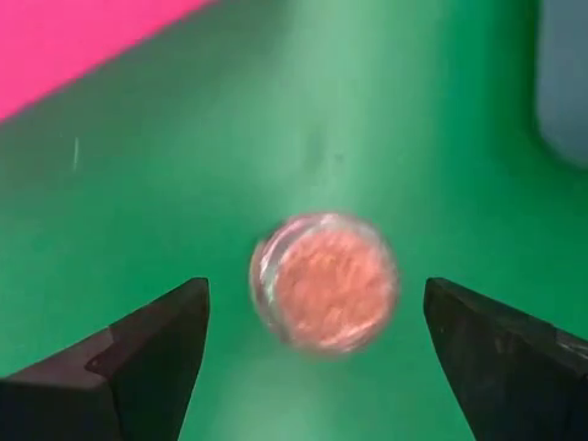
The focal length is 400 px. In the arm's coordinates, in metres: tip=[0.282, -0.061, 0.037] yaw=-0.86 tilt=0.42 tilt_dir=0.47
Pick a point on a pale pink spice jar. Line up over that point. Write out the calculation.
Pale pink spice jar: pixel (325, 284)
Going straight down, the gripper lands at: (319, 293)
Gap right in the image ≈ 0.000 m
Gap up in the image ≈ 0.003 m
Image right, in the arm's axes = (cos(yaw), sin(yaw)) = (cos(-0.86), sin(-0.86)) = (0.652, -0.758)
Image up, in the arm's axes = (-sin(yaw), cos(yaw)) = (0.758, 0.652)
Move = gap right × image right + gap up × image up = 0.000 × (0.652, -0.758) + 0.003 × (0.758, 0.652) = (0.002, 0.002) m
Goal = tip + move = (0.282, -0.061) + (0.002, 0.002) = (0.284, -0.059) m
Length of the move = √(0.002² + 0.002²) = 0.003 m
Lined up before moving (within 0.02 m)? 0.003 < 0.02, so yes
